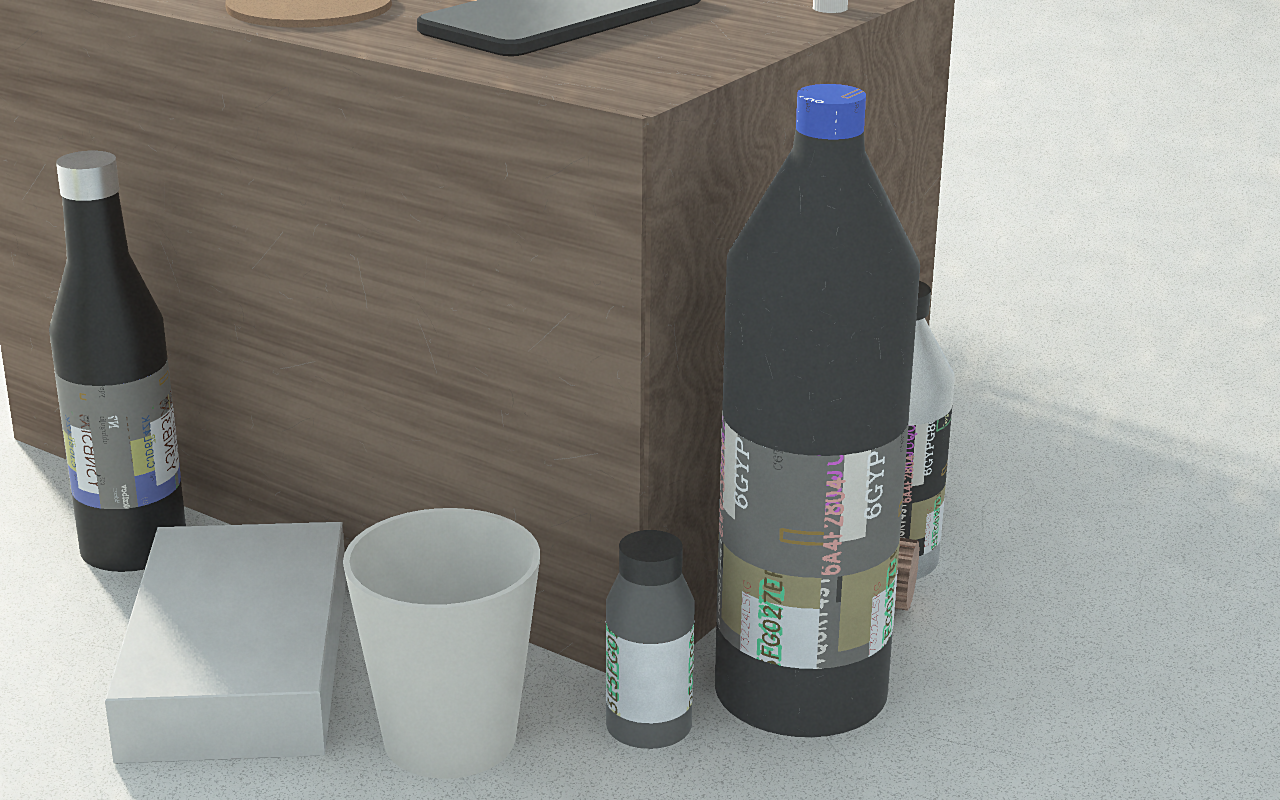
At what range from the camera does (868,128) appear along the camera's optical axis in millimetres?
1035

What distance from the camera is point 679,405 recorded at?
3.083 ft

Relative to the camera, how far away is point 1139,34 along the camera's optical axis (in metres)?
2.111

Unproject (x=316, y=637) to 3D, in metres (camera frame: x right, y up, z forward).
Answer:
(-0.159, -0.117, 0.954)

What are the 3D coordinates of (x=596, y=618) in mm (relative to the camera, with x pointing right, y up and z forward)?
(-22, -111, 983)

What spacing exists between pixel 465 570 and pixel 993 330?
575mm

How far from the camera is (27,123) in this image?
3.614 ft

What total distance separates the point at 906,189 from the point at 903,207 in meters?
0.010

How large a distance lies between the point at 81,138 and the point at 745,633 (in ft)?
1.536

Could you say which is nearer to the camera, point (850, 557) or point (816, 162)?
point (816, 162)

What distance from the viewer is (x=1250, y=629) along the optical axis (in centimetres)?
103.5

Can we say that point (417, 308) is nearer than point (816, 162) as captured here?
No

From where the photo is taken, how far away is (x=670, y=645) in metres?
0.912

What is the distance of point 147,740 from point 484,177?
311mm

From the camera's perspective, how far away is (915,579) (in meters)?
1.059

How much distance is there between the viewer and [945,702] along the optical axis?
97.2cm

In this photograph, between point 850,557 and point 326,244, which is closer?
point 850,557
